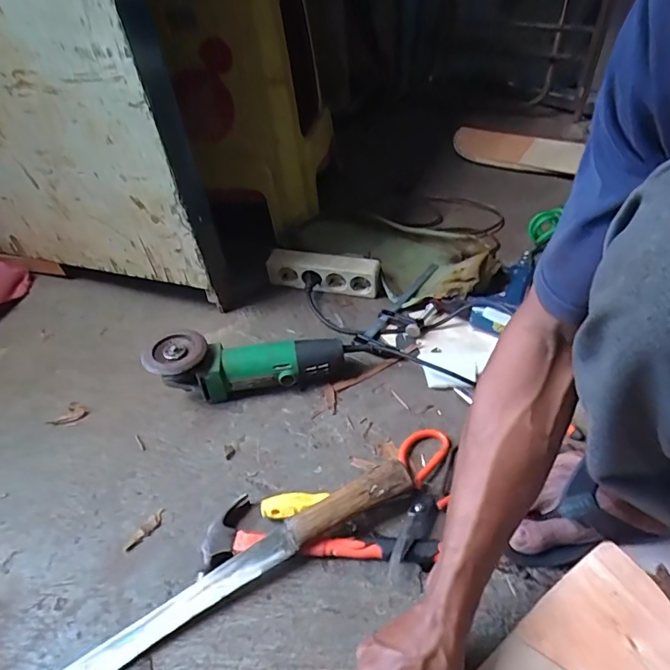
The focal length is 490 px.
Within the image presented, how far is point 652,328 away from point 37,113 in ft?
2.467

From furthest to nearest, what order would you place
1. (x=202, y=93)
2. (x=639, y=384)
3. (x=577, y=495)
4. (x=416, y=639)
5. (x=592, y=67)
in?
(x=592, y=67), (x=202, y=93), (x=577, y=495), (x=416, y=639), (x=639, y=384)

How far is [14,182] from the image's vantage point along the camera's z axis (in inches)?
30.20

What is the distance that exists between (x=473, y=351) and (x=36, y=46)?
0.679 metres

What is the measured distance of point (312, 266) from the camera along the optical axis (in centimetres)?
83.7

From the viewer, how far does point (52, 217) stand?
0.792 metres

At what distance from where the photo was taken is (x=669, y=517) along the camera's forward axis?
42.9 cm

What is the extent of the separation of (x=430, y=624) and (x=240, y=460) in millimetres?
313

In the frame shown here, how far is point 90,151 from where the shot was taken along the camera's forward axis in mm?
664

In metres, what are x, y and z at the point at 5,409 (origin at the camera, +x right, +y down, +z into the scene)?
(-0.471, 0.107, 0.706)

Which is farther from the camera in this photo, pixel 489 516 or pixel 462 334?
pixel 462 334

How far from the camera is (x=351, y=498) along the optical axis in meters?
0.531

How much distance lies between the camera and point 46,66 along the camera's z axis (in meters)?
0.590

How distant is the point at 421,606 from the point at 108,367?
57.4 cm

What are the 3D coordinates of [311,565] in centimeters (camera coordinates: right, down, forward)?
(-2.5, 24.4, 52.4)

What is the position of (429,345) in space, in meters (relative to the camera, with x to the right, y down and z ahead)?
(0.145, 0.016, 0.755)

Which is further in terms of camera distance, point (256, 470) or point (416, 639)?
point (256, 470)

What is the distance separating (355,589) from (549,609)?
185mm

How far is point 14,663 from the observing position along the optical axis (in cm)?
47.2

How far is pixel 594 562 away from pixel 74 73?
787 mm

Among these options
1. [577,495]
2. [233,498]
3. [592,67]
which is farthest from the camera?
[592,67]

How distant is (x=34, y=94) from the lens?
636 millimetres

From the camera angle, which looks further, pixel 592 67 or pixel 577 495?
pixel 592 67
